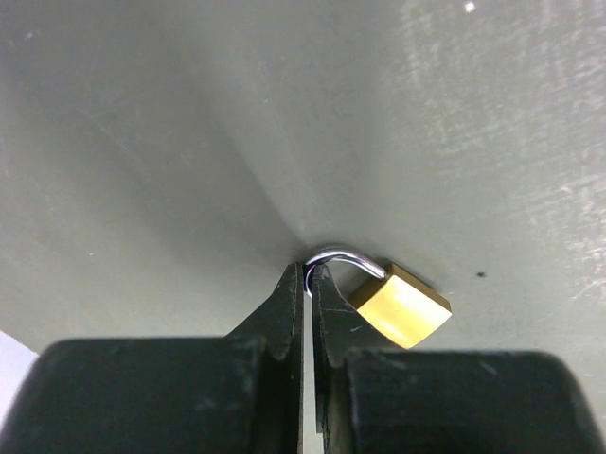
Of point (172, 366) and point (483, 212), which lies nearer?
point (172, 366)

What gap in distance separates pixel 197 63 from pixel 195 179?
0.125 feet

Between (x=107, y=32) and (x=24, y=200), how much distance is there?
76mm

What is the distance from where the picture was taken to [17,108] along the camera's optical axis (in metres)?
0.114

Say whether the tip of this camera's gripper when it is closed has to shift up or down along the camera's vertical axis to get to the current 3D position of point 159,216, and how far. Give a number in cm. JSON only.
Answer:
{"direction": "up", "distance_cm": 2.3}

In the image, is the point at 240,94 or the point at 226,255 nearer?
the point at 240,94

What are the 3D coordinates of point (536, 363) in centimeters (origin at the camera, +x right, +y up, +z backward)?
(2.0, -1.2, -3.2)

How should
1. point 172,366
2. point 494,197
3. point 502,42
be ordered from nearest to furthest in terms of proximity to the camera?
point 172,366
point 502,42
point 494,197

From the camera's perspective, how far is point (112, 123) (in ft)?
0.376

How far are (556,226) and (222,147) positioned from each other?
11.8 centimetres

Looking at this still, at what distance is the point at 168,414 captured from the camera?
1.18 inches

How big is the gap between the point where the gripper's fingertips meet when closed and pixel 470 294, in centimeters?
6.7

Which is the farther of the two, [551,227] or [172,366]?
[551,227]

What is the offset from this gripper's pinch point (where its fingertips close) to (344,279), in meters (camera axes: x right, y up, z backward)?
(0.014, -0.002, -0.001)

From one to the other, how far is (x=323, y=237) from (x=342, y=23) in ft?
0.235

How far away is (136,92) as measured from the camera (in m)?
0.108

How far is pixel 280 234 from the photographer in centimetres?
13.8

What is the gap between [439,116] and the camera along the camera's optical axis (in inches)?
4.23

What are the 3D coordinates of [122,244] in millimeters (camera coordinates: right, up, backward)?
(-74, -7, -146)

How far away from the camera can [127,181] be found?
0.128 m

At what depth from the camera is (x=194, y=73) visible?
10.4 centimetres

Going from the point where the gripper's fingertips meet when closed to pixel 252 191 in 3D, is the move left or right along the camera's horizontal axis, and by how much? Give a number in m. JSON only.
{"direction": "left", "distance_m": 0.020}

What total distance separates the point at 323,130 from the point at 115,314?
13.4 cm

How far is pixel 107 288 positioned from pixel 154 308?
22 millimetres

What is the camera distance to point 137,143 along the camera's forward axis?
0.118 meters

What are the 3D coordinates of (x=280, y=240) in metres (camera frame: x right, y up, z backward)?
(-0.010, -0.005, -0.140)

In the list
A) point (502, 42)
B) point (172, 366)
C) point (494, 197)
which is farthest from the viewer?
point (494, 197)
